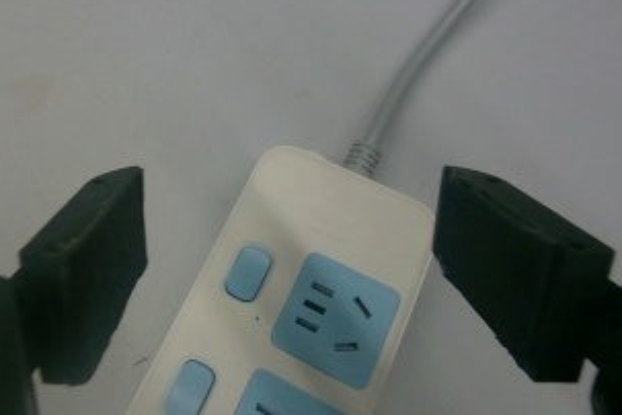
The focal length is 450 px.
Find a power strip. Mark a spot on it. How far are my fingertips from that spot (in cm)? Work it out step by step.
Where the fingertips would meet: pixel (287, 194), depth ≈ 11.2 cm
Power strip: pixel (284, 337), depth ≈ 14.5 cm
Ahead = object depth - fingertip depth = 14.5 - 11.2 = 3.3 cm
Right of the fingertips ≈ 0.2 cm
Down from the fingertips ≈ 4.9 cm
Total distance = sqrt(ahead^2 + right^2 + down^2) = sqrt(3.3^2 + 0.2^2 + 4.9^2) = 5.9 cm
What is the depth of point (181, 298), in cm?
17.9
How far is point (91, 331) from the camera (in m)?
0.074
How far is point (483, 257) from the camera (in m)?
0.084
